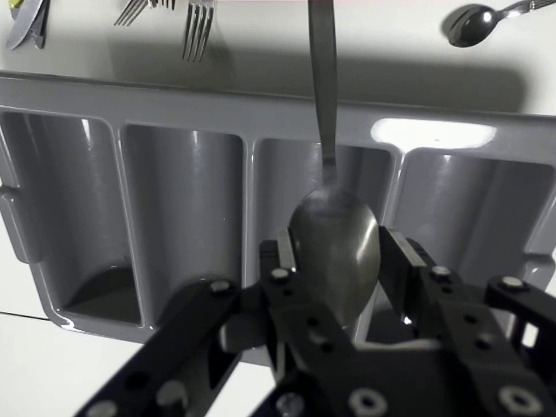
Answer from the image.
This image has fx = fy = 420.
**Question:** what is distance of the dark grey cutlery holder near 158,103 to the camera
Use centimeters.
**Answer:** 36.2 cm

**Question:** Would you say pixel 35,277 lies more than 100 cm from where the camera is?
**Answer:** no

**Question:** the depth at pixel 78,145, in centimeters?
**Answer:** 45.9 cm

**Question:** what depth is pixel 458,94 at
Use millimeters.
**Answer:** 401 mm

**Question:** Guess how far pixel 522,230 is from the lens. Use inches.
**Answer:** 14.9 in

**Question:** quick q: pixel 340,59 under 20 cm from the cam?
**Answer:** no

